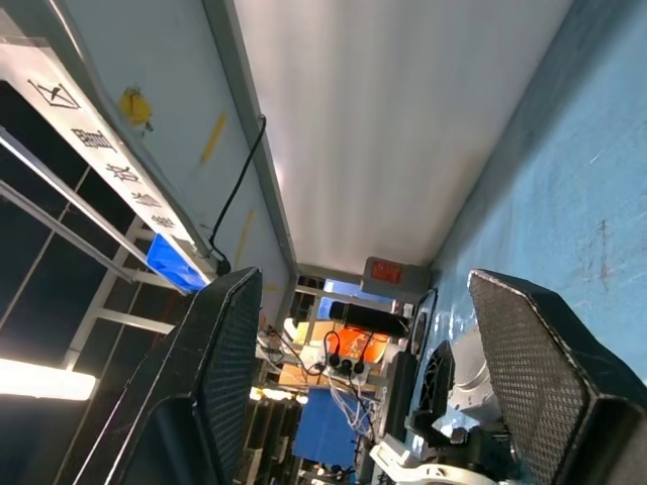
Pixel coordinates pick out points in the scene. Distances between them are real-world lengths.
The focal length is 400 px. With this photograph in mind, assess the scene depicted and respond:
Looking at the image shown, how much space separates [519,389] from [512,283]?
0.02 metres

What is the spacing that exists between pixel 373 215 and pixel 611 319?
0.77 meters

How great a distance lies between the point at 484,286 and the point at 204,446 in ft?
0.23

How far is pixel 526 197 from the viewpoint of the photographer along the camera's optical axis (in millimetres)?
478

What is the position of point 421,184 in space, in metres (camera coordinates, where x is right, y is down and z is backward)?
(0.222, -0.128, -0.872)

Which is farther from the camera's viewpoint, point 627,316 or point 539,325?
point 627,316

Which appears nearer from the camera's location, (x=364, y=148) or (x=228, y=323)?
(x=228, y=323)

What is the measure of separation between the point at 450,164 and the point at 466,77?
0.743 ft

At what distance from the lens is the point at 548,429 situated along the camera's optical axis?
69mm

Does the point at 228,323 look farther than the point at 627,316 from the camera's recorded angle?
No

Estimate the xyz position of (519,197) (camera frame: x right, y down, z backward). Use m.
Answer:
(0.253, -0.058, -0.504)

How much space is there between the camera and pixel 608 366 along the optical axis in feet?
0.21

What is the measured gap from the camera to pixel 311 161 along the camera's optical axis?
33.78 inches

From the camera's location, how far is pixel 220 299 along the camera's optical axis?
7.9 cm

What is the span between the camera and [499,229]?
0.56 metres

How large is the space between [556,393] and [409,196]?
0.88 m

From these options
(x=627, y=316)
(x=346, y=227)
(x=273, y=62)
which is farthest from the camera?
(x=346, y=227)

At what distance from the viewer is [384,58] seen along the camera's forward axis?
0.59m

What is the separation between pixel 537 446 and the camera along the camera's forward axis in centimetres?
7.2

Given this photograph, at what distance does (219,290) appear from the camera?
0.272 ft

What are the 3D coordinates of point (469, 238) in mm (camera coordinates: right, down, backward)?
(279, -8, -743)

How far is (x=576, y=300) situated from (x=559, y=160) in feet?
0.56

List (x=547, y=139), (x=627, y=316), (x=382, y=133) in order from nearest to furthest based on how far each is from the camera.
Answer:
(x=627, y=316)
(x=547, y=139)
(x=382, y=133)
